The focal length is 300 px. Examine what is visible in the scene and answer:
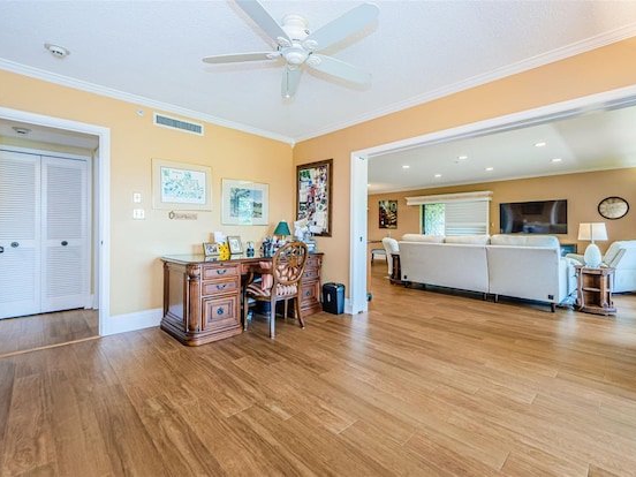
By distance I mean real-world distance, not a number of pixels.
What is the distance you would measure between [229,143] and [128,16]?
2052 millimetres

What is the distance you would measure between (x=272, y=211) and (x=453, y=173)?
501cm

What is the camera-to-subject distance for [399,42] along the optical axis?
232cm

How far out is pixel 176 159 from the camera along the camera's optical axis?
368 cm

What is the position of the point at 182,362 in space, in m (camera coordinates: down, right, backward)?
(1.03, -1.12, -2.55)

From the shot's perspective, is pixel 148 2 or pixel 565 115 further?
pixel 565 115

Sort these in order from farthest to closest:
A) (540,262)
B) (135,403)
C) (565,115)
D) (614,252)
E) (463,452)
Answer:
1. (614,252)
2. (540,262)
3. (565,115)
4. (135,403)
5. (463,452)

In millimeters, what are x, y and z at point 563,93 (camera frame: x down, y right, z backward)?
(-1169, 1991, -2384)

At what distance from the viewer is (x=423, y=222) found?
31.5 feet

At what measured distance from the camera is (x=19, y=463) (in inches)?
57.5

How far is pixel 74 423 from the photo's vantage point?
5.78 feet

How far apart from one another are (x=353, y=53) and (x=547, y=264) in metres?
3.70

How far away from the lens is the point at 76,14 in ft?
6.88

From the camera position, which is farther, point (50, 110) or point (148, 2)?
point (50, 110)

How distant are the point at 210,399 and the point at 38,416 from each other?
950 millimetres

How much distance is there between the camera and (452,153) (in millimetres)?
5535

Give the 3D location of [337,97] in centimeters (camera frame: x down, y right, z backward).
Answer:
(-154, 21, -331)

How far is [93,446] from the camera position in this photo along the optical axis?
1571mm

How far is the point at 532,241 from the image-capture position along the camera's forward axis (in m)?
4.16

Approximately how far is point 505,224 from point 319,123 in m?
6.25

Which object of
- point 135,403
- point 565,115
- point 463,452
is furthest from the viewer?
point 565,115

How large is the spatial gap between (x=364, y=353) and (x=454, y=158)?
4.69 m
